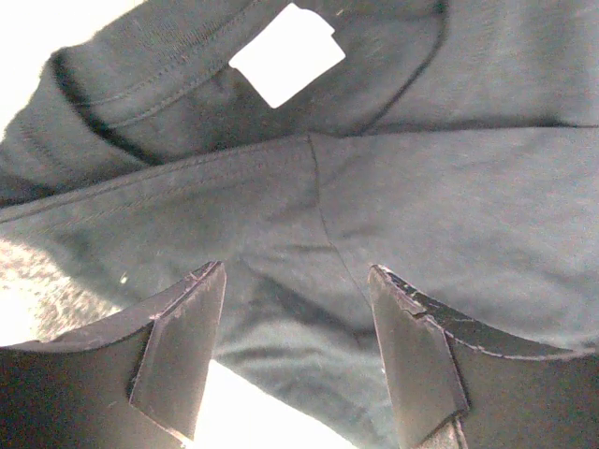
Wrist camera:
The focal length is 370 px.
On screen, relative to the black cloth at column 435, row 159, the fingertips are lower.
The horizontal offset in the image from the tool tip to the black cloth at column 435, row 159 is 6.2 centimetres to the right.
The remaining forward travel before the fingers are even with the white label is 5.6 centimetres.
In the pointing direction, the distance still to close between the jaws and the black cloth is 4.8 centimetres.
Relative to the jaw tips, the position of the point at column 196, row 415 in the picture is lower.
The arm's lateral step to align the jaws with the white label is 0.1 centimetres to the left.
